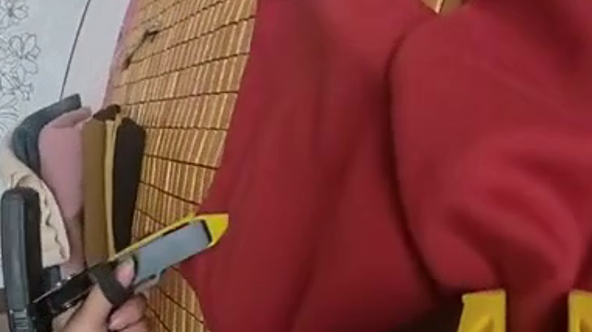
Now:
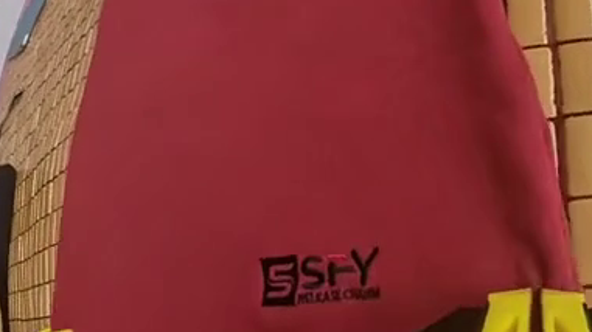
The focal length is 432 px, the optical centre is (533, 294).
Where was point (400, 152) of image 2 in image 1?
out of view
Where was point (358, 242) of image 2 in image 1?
out of view
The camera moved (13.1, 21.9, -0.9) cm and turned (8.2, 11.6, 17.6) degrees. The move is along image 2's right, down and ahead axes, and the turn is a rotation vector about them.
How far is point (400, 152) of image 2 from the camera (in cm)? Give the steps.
Match in image 1: out of view, so can't triangulate
Depth by eye ≈ 19.5 cm
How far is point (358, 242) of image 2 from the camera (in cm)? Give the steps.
Match in image 1: out of view, so can't triangulate
Depth by eye ≈ 19.8 cm
